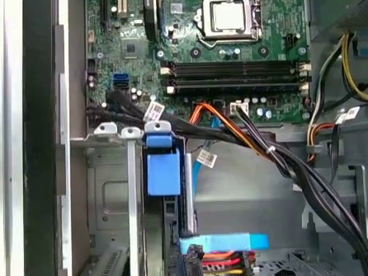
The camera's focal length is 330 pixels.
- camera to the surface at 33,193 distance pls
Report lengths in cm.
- 18.7 centimeters
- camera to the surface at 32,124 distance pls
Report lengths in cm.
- 18.9 centimeters
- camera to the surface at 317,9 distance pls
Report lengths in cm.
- 36.5 centimeters
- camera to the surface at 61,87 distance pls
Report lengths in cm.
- 19.9 centimeters
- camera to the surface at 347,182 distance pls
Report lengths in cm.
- 36.9 centimeters
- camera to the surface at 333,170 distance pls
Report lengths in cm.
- 29.2 centimeters
